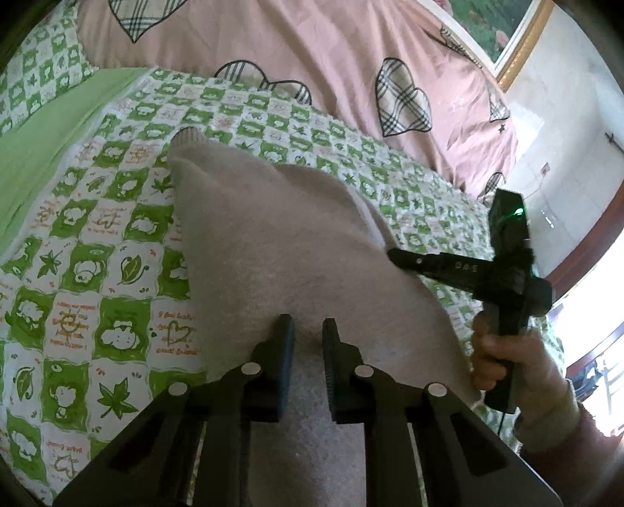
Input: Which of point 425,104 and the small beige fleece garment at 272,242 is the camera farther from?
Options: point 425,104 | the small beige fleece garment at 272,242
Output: point 425,104
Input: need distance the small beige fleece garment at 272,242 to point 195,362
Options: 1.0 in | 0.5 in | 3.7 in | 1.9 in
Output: 3.7 in
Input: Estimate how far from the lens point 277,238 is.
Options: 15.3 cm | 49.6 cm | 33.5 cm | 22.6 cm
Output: 15.3 cm
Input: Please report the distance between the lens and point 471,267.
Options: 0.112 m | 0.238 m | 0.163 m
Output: 0.163 m
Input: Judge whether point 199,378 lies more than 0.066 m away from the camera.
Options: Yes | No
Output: Yes
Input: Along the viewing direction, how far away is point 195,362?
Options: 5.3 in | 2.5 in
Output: 5.3 in
